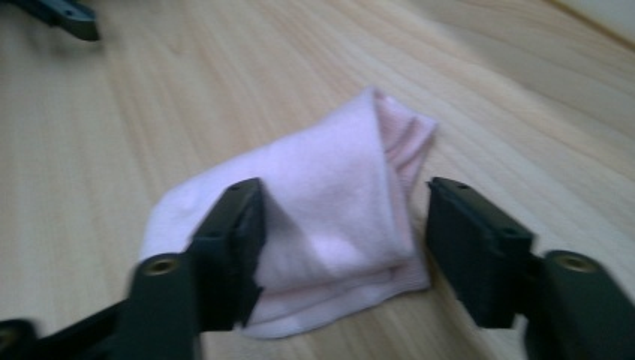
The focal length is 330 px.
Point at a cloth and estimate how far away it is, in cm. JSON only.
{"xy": [336, 171], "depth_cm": 10.2}
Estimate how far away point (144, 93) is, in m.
0.17
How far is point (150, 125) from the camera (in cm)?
16.0
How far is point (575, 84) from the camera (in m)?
0.12
